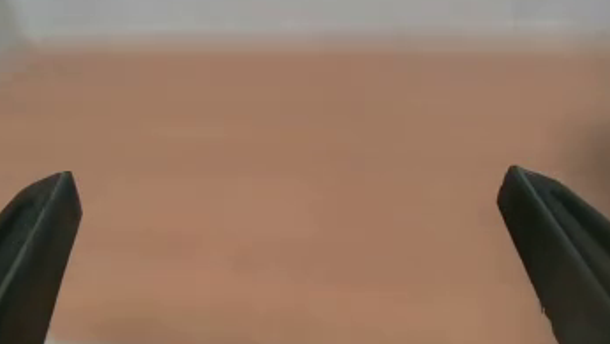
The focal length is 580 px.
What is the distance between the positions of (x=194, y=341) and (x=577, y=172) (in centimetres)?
36.8

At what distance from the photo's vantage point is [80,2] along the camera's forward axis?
887 millimetres

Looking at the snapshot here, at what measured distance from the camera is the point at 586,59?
73.1 centimetres

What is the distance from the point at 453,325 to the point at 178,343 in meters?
0.189

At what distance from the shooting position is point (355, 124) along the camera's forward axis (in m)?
0.620

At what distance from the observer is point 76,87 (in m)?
0.730

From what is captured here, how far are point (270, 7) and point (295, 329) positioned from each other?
584 mm

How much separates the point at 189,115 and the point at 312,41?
244mm

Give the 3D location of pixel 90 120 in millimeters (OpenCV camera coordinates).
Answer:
(-251, -60, 655)

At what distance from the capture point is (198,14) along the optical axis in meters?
0.878

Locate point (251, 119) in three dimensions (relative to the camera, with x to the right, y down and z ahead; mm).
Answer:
(-62, -58, 641)

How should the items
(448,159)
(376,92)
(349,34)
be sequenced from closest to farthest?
(448,159), (376,92), (349,34)

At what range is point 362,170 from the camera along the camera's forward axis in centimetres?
55.1

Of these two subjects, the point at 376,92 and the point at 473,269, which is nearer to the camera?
the point at 473,269

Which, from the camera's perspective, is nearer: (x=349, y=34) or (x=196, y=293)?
(x=196, y=293)

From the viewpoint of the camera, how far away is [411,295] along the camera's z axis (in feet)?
1.372

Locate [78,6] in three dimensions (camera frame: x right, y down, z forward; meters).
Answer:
(-0.358, -0.261, 0.891)

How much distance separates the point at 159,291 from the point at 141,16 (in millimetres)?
587

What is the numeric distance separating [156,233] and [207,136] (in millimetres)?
160

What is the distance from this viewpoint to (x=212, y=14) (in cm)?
87.5

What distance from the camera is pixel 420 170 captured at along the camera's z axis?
548 millimetres

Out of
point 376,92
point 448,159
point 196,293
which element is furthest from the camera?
point 376,92

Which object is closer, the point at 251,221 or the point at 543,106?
the point at 251,221
